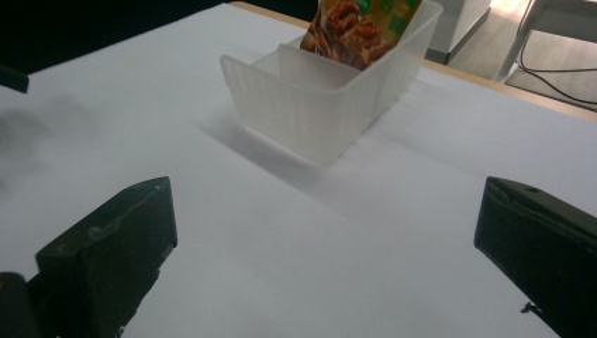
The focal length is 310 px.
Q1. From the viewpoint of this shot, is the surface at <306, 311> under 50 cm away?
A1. yes

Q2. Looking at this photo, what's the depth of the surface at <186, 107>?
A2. 38 cm or so.

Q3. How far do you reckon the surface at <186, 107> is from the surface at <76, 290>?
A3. Somewhere around 36 cm.

